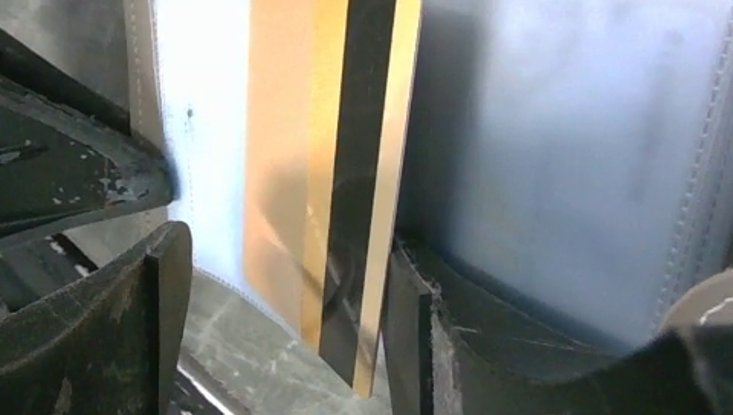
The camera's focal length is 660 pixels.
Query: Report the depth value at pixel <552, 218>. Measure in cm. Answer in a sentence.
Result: It's 10.9 cm away.
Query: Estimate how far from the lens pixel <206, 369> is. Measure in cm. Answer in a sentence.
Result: I'd say 22.8 cm.
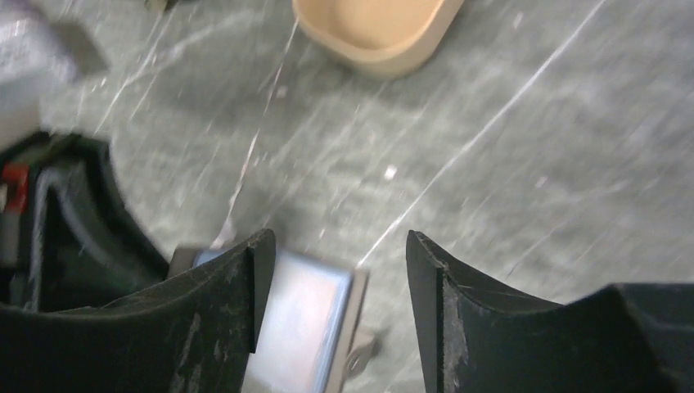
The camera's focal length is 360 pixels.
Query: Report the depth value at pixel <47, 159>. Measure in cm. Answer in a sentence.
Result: It's 15.6 cm away.
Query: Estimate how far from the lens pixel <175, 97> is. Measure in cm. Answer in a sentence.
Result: I'd say 32.3 cm.
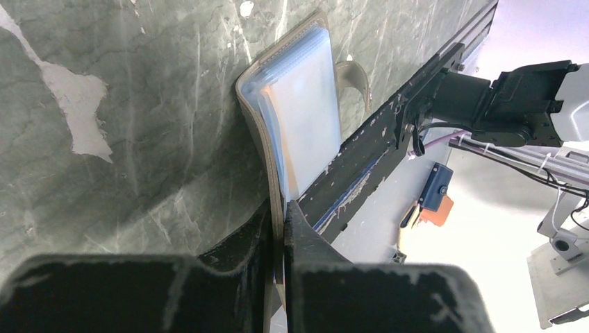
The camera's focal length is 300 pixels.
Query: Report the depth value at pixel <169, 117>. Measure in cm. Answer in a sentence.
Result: It's 13.0 cm away.
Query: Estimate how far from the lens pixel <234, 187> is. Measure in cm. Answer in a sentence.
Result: I'd say 18.0 cm.
